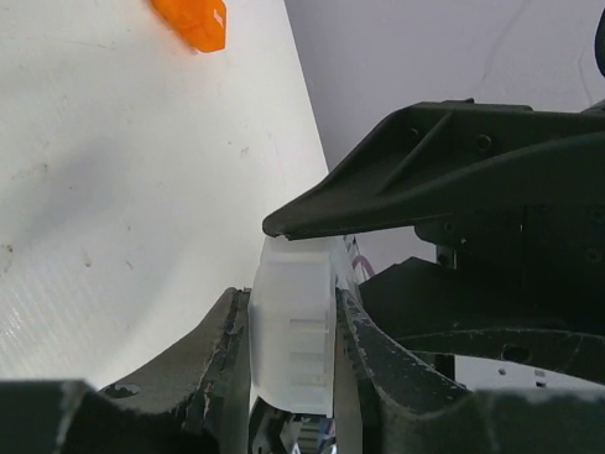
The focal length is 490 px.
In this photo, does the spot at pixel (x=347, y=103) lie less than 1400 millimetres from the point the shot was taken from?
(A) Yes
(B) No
A

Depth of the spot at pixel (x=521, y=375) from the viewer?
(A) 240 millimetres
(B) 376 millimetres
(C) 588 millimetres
B

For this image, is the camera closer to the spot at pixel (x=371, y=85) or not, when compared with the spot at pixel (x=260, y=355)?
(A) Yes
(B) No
B

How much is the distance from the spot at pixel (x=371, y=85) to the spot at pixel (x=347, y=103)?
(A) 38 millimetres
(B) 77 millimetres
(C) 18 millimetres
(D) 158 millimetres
A

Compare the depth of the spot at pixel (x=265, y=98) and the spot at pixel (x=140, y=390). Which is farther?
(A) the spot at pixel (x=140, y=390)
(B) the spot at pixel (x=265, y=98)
B

